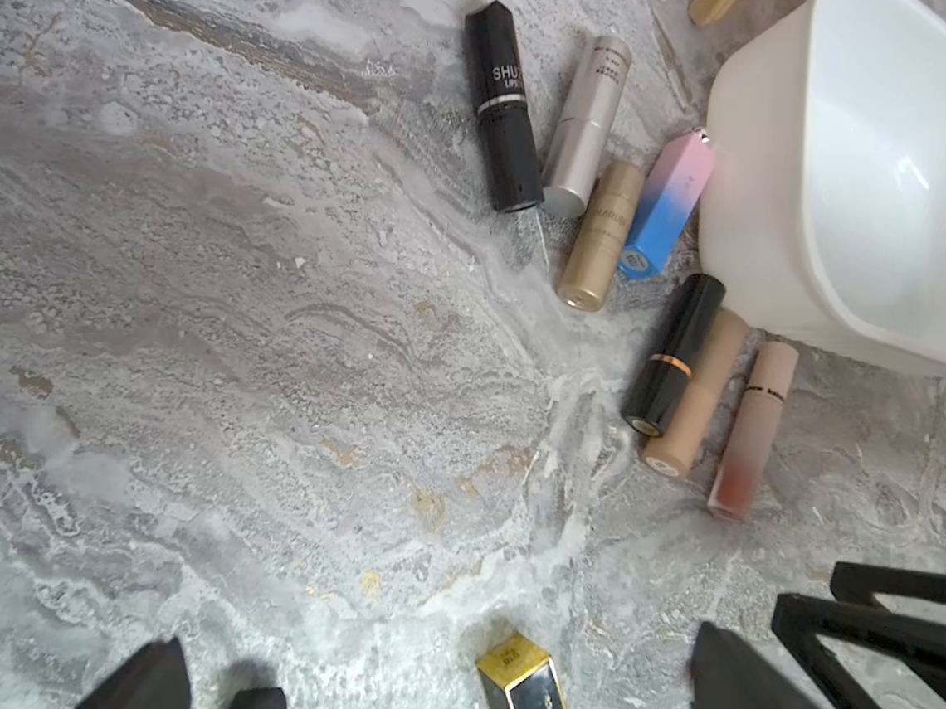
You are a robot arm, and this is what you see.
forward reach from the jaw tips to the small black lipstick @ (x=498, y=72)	7.0 in
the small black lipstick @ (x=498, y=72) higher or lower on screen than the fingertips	Higher
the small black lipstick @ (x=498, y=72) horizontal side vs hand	Right
